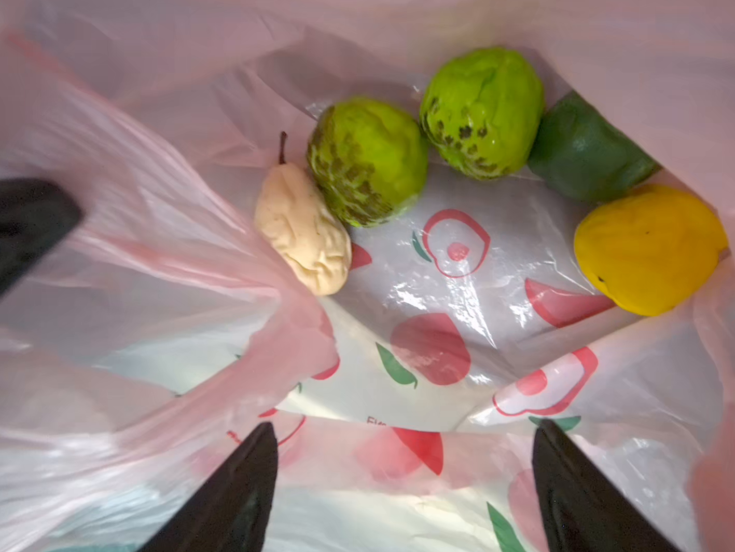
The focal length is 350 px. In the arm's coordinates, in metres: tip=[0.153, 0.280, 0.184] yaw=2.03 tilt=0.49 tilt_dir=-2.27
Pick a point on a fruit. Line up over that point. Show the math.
Fruit: at (484, 97)
Going straight down, the gripper lands at: (444, 307)
Gap right in the image ~ 0.027 m
Gap up in the image ~ 0.123 m
Image right, in the arm's axes = (cos(yaw), sin(yaw)) = (cos(2.03), sin(2.03)) = (-0.443, 0.896)
Image up, in the arm's axes = (-sin(yaw), cos(yaw)) = (-0.896, -0.443)
Move = gap right * image right + gap up * image up = 0.027 * (-0.443, 0.896) + 0.123 * (-0.896, -0.443) = (-0.122, -0.030) m
New position = tip + move = (0.153, 0.280) + (-0.122, -0.030) = (0.031, 0.250) m
Distance to move = sqrt((-0.122)**2 + (-0.030)**2) = 0.126 m
Already lined up (within 0.02 m)? 0.126 >= 0.02, so no
